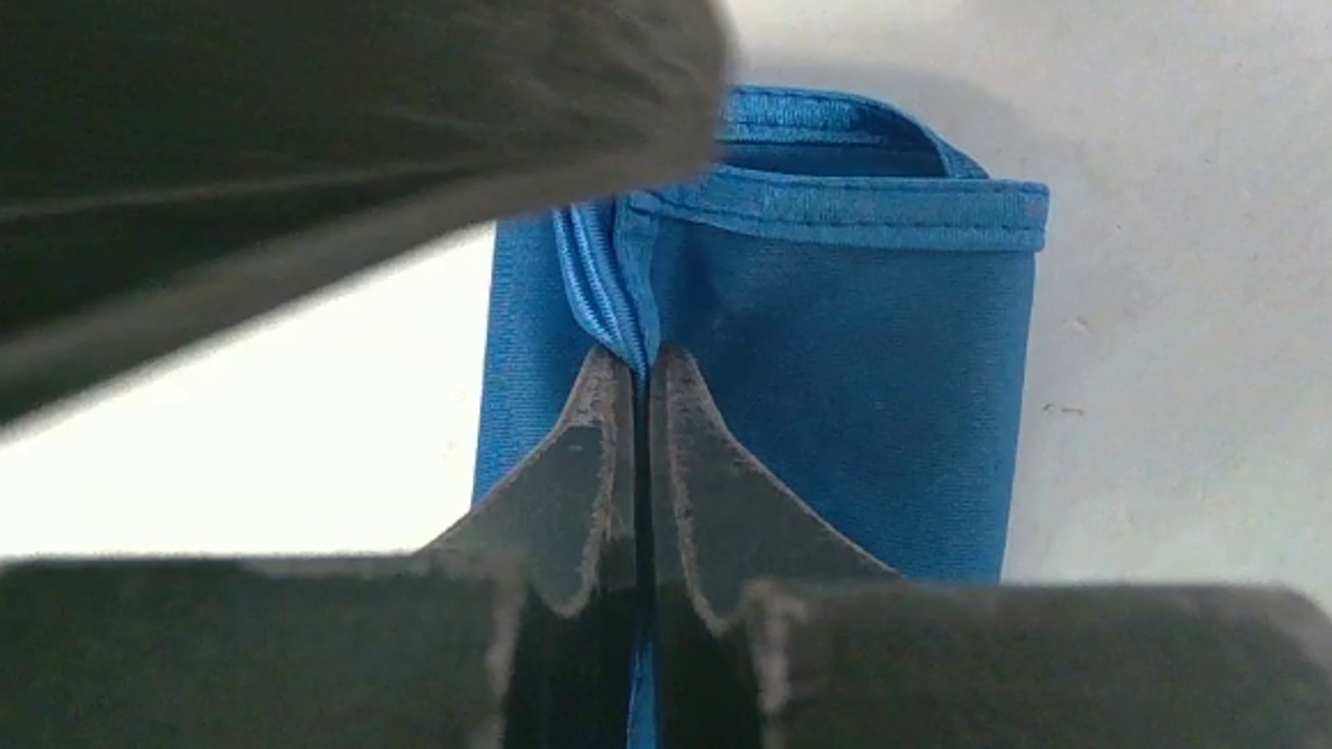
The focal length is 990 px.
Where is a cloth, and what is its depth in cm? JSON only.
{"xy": [830, 267], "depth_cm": 14.1}
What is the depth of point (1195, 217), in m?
0.154
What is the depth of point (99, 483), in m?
0.174
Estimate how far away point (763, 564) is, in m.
0.075
